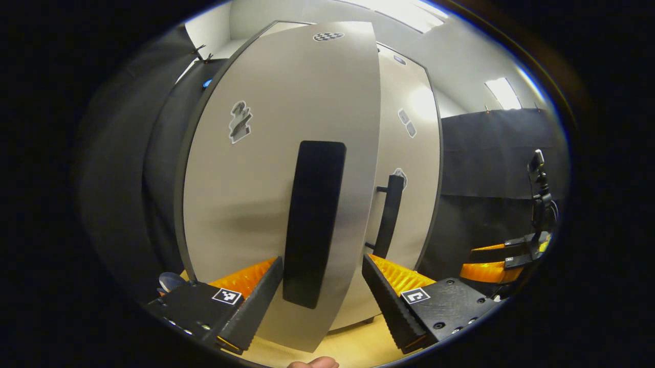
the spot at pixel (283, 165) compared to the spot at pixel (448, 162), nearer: spot at pixel (283, 165)
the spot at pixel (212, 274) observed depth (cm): 15
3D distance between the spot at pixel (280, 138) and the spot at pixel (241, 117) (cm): 7
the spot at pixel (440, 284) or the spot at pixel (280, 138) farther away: spot at pixel (280, 138)
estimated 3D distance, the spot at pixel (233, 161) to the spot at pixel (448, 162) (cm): 125
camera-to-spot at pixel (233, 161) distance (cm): 16
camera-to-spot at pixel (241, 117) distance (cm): 16
